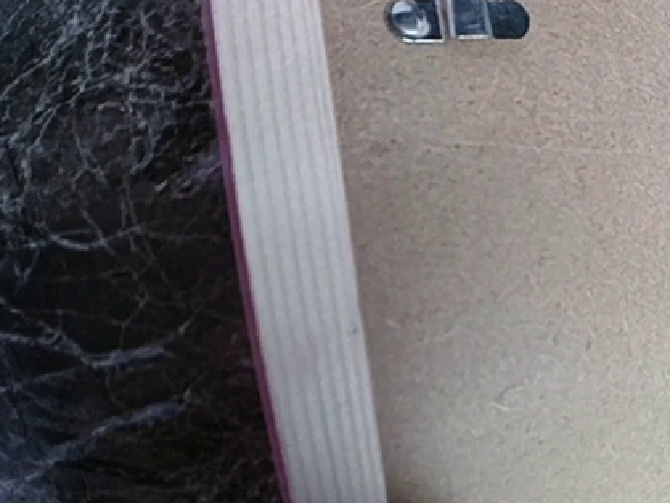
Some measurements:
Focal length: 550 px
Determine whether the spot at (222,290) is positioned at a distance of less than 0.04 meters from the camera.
no
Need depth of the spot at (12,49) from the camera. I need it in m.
0.076 meters
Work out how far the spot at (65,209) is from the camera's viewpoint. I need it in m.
0.081 meters
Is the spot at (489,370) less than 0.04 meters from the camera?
no
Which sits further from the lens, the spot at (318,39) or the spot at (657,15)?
the spot at (657,15)
